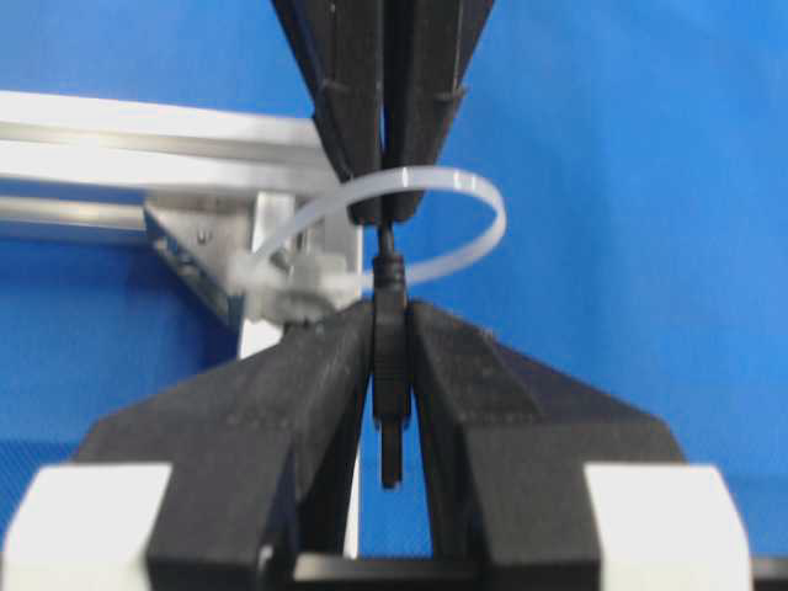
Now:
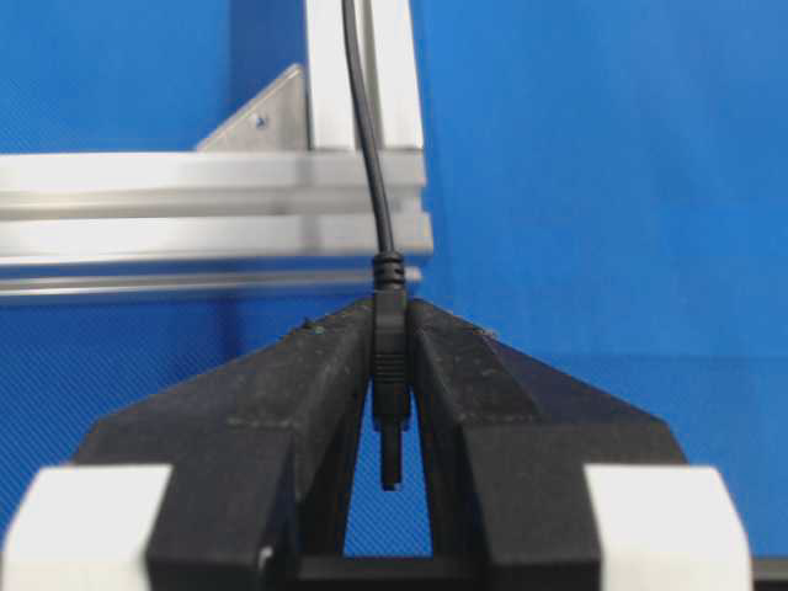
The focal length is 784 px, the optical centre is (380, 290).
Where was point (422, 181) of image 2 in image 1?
out of view
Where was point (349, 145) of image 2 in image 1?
out of view
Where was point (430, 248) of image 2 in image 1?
out of view
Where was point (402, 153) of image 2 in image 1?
out of view
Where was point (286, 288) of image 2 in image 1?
out of view
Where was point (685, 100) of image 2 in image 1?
out of view
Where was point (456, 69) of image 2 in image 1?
out of view
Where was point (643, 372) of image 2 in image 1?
out of view
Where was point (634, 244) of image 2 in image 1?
out of view
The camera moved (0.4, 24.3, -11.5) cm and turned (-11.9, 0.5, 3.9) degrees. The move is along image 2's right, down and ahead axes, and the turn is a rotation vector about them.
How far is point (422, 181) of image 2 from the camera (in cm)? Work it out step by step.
Same point in image 1: out of view, so can't triangulate
Depth by eye ~ 20.7 cm
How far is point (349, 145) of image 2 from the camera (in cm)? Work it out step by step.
Same point in image 1: out of view, so can't triangulate
Depth by eye ~ 20.9 cm
